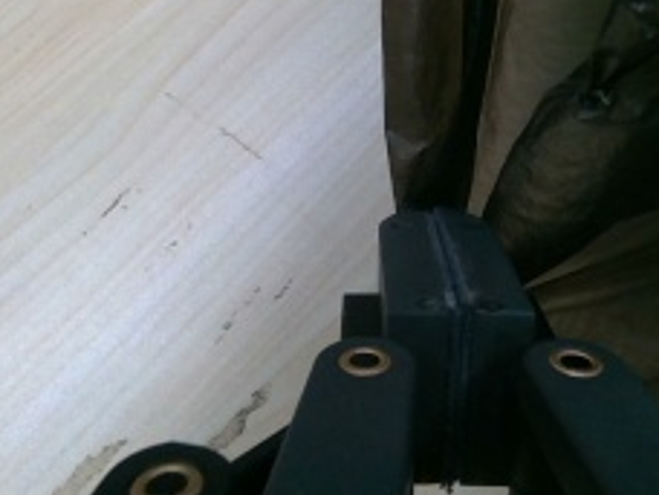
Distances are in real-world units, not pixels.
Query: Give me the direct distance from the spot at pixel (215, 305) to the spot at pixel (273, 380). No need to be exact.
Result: 0.03 m
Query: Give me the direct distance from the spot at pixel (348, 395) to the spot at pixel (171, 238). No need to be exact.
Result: 0.16 m
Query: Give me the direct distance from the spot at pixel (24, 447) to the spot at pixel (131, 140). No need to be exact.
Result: 0.10 m
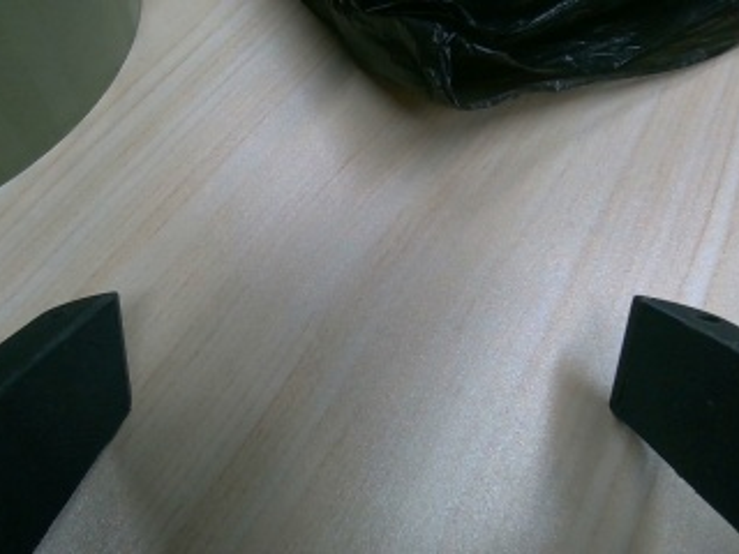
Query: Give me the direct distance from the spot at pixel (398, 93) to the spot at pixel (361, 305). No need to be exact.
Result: 0.06 m
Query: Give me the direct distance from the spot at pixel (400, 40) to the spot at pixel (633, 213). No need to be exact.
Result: 0.07 m
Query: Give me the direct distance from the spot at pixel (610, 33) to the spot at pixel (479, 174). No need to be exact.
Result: 0.06 m
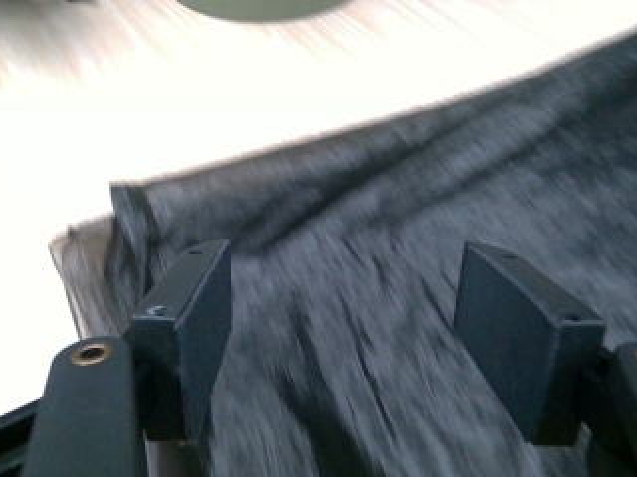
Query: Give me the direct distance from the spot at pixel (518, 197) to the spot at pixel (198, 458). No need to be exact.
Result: 0.18 m
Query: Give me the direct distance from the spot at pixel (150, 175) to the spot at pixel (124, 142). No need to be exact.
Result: 0.03 m
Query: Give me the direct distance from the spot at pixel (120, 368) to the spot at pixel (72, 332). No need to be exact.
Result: 0.13 m
